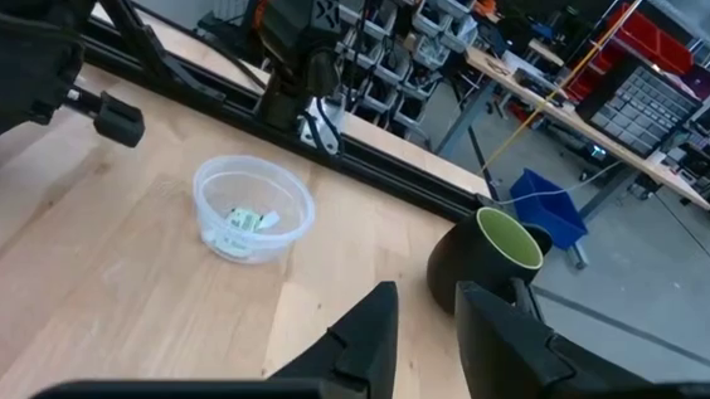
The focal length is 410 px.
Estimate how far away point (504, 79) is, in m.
2.053
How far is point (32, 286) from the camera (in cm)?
26.7
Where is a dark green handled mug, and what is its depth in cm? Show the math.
Position in the image: (487, 252)
Opposite edges: (452, 228), (513, 288)
Apparent size = sqrt((513 - 452)^2 + (288 - 228)^2) = 86 px
Physical size: about 8.6 cm
Depth = focal length * physical size / apparent size = 410 * 8.6 / 86 = 41.0 cm
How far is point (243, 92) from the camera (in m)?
0.526
